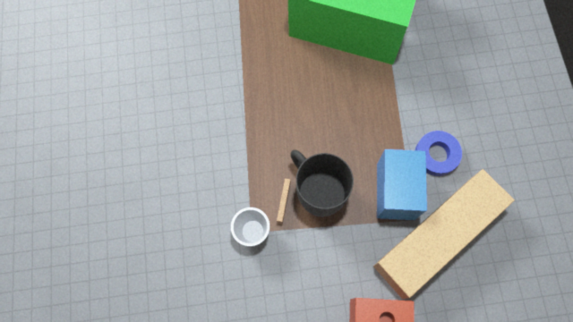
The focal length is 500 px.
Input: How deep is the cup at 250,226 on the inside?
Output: 0.041 m
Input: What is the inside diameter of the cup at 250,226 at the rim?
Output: 0.047 m
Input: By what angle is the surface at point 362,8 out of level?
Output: 1 deg
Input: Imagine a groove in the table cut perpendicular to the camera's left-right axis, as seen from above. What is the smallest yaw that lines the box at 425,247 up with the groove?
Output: 54 deg
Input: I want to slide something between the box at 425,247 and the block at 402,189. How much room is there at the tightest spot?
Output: 0.009 m
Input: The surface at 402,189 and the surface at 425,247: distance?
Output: 0.084 m
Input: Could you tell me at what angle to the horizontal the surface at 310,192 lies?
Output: 0 deg
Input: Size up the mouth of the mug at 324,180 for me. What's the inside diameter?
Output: 0.074 m
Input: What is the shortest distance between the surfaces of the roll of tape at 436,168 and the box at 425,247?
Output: 0.026 m
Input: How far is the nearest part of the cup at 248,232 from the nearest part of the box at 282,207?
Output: 0.015 m
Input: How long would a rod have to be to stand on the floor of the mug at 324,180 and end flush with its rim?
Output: 0.078 m
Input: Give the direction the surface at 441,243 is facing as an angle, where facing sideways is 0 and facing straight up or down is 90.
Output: 90 deg
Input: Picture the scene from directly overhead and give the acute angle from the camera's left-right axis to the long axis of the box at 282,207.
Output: 79 deg
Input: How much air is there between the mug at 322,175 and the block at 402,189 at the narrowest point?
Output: 0.043 m
